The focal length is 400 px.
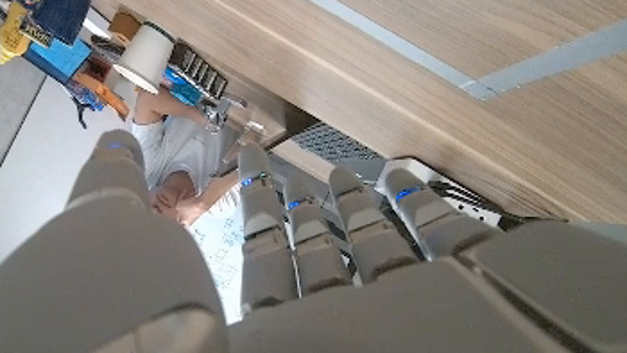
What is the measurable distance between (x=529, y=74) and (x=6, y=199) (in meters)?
2.50

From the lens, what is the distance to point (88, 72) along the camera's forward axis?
185.5 cm

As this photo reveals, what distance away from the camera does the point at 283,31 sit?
15.69 inches

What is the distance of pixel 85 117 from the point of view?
2.07 metres

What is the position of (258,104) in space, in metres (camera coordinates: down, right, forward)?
(-0.149, -0.130, 0.897)

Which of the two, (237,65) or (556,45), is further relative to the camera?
(237,65)

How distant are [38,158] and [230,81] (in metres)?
1.81

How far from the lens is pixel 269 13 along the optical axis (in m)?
0.38

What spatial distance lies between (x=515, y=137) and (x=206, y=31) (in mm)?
343

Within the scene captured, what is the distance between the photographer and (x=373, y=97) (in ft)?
1.48

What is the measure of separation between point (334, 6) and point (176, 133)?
3.676 feet

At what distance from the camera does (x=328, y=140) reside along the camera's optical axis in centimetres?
84.0

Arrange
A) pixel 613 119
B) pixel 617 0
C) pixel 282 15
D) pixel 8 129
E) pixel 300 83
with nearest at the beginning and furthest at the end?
pixel 617 0 < pixel 613 119 < pixel 282 15 < pixel 300 83 < pixel 8 129

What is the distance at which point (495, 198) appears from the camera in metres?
0.57

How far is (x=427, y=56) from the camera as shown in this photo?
33.7cm

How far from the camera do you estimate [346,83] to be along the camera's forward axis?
44.5 centimetres

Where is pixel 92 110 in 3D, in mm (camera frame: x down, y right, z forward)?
(-349, -1247, 2030)

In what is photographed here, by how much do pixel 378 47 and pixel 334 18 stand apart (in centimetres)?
4.4

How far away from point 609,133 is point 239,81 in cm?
60.1

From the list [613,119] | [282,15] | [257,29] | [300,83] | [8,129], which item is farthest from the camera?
[8,129]

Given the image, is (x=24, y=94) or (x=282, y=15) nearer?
(x=282, y=15)

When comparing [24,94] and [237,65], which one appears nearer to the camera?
[237,65]

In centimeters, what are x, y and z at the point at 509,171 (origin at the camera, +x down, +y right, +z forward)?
(-0.4, 19.2, 46.8)
